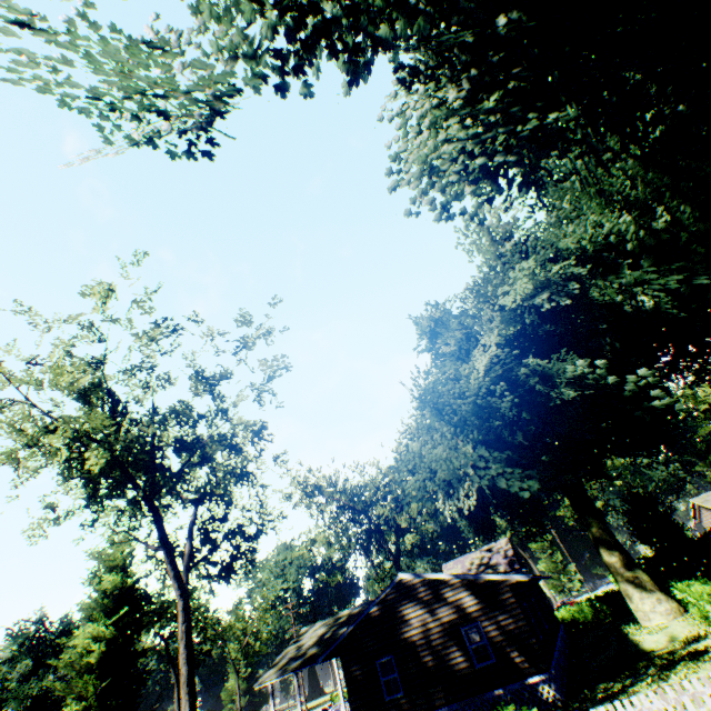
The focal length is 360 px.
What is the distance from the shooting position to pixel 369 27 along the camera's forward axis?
838 cm

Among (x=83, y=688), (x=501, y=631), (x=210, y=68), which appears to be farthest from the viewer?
(x=83, y=688)

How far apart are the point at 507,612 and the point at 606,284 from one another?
19677mm

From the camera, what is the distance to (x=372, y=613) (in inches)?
789

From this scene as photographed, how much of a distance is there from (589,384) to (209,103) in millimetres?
20556

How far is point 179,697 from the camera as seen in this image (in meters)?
42.9

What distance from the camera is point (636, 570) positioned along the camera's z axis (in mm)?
22188

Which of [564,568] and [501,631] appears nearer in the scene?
[501,631]

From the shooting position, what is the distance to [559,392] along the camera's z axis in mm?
19516

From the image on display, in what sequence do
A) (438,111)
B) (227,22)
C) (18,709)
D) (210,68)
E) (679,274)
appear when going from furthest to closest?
(18,709) > (679,274) > (438,111) > (227,22) > (210,68)

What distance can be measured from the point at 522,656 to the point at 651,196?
22.3 m

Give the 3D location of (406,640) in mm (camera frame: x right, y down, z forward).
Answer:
(2664, 15017, 18734)

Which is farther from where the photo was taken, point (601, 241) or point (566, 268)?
point (601, 241)

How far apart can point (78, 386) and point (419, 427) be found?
76.9 feet

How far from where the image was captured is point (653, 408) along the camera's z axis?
1814 cm

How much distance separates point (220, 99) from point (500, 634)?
76.6 ft

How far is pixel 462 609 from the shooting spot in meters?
18.2

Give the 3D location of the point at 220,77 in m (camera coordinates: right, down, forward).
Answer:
(-2.34, -4.83, 6.17)

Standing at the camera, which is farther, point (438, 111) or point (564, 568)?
point (564, 568)

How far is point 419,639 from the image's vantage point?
1848 cm

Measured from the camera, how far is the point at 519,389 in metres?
20.3

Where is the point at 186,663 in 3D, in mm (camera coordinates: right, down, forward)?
(-7245, 13184, 15203)

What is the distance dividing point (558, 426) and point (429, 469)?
29.0 ft
